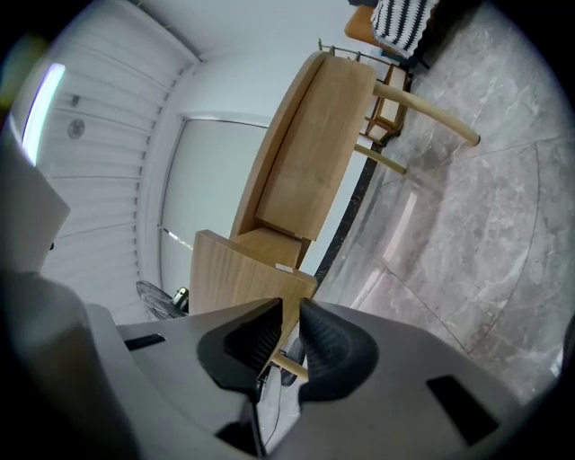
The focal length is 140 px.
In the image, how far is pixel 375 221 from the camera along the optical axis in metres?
0.752

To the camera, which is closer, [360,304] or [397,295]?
[397,295]

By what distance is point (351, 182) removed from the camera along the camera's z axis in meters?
1.197

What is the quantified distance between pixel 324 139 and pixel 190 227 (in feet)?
7.181

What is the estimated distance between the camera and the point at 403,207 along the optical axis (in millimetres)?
505

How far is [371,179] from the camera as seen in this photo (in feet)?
3.739

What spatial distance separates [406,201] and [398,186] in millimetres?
172

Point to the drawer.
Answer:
[243, 269]

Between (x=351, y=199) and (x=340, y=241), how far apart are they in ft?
1.353

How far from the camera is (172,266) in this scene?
198.3 cm

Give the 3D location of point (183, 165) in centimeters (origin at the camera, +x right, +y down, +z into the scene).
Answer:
(-159.7, -96.9, 163.4)

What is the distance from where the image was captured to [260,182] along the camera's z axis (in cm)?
22.0

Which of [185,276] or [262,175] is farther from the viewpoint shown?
[185,276]

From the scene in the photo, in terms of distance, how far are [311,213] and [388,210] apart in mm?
655

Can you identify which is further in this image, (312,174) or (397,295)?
(397,295)

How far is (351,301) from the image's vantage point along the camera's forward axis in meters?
0.608

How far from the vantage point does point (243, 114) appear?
1.199 m

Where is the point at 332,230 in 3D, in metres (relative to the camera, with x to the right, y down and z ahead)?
(0.420, 0.007, 1.274)
